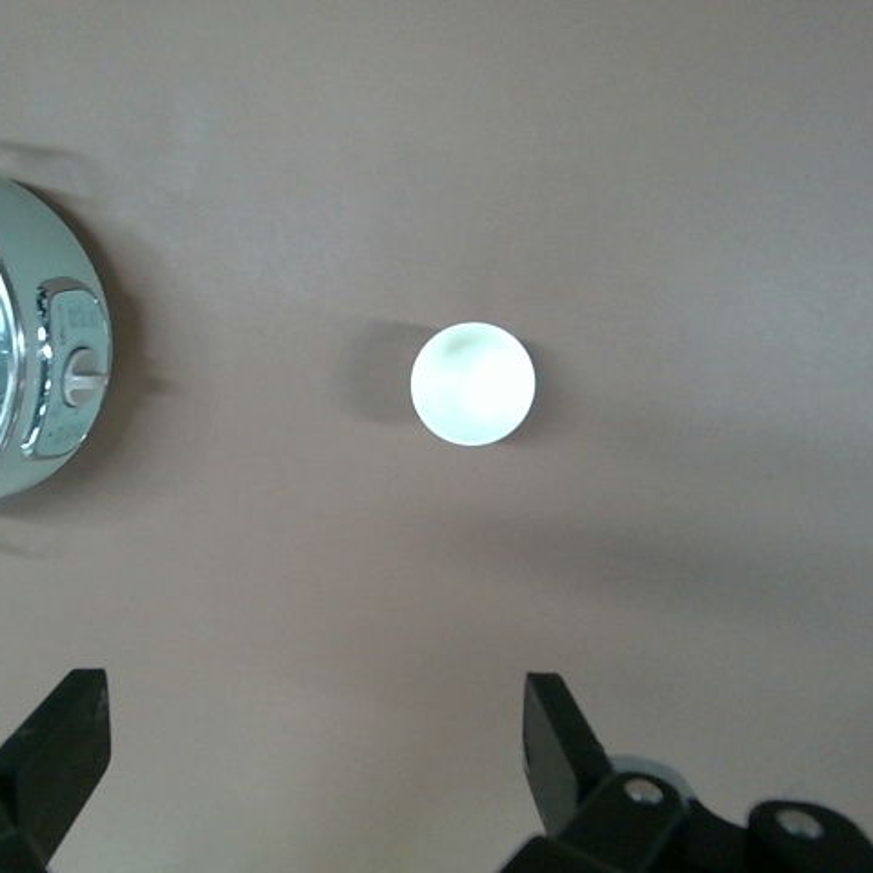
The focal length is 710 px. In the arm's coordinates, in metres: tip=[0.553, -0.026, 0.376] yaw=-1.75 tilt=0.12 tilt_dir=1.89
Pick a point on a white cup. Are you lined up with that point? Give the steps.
White cup: at (473, 377)
Where the gripper would land: (398, 454)
Gap right in the image ~ 0.053 m
Gap up in the image ~ 0.061 m
Image right, in the arm's axes = (cos(yaw), sin(yaw)) = (cos(-1.75), sin(-1.75)) = (-0.178, -0.984)
Image up, in the arm's axes = (-sin(yaw), cos(yaw)) = (0.984, -0.178)
Move = gap right * image right + gap up * image up = 0.053 * (-0.178, -0.984) + 0.061 * (0.984, -0.178) = (0.051, -0.063) m
Goal = tip + move = (0.553, -0.026) + (0.051, -0.063) = (0.604, -0.089) m
Length of the move = sqrt(0.051**2 + (-0.063)**2) = 0.081 m
Lined up (within 0.02 m)? 0.081 >= 0.02, so no
